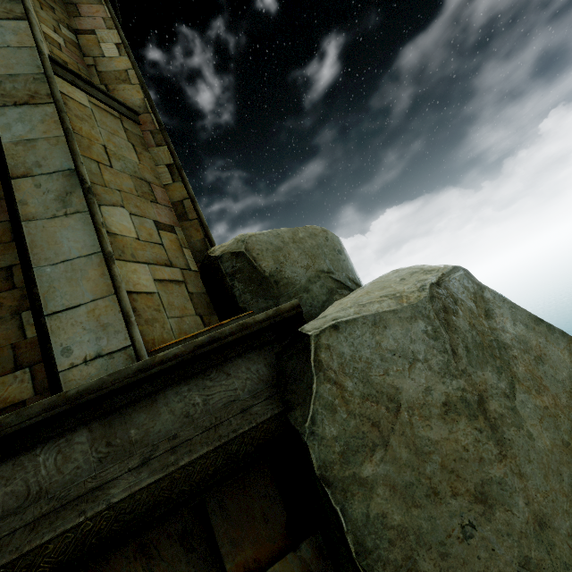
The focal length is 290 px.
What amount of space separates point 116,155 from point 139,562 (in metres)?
4.91

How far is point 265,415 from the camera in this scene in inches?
105

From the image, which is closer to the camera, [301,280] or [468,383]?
[468,383]

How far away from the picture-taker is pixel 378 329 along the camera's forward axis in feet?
8.58

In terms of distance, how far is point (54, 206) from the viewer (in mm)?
3170

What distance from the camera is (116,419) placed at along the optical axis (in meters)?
2.52

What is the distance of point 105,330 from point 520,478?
153 inches

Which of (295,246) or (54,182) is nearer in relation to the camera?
(54,182)

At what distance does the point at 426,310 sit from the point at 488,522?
167cm

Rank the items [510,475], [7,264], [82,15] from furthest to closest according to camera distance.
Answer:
[82,15] > [7,264] > [510,475]

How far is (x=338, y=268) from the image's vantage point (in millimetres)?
4734

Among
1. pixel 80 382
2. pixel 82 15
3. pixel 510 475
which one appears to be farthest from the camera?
pixel 82 15

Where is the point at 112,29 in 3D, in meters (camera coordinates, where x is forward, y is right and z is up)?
(6.18, -3.76, 5.55)

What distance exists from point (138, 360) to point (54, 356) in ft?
2.36

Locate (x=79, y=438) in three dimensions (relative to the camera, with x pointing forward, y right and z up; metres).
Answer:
(2.41, -1.74, -1.28)

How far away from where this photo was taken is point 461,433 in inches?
93.2

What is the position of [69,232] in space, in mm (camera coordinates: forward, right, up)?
(3105, -2353, 577)

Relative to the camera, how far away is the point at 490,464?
231cm

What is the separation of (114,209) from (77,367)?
2140 mm

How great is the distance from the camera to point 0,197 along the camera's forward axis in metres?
3.59

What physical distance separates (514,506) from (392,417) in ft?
3.57

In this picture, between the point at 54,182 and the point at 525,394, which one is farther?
the point at 54,182

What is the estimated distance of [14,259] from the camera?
336 centimetres
